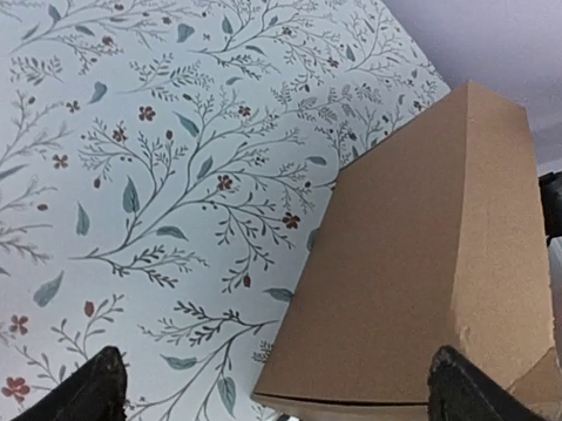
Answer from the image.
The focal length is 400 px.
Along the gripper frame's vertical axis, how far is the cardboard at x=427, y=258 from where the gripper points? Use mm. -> 52 down
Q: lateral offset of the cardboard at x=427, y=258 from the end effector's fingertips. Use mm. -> 87 to the right
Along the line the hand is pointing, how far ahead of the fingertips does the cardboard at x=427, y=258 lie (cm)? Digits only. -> 11.2
